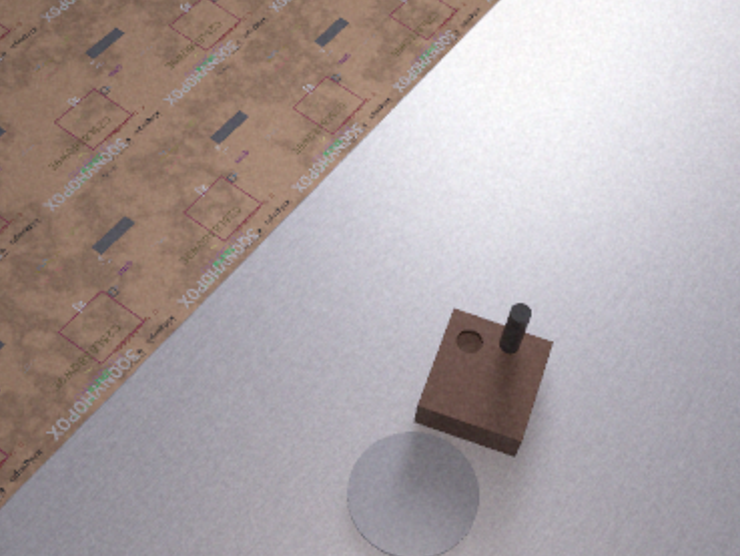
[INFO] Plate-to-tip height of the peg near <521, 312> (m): 0.05
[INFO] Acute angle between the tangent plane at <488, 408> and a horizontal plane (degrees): 0
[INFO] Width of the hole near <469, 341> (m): 0.02
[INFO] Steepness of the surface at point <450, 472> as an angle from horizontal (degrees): 0
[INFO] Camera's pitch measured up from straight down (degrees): 30
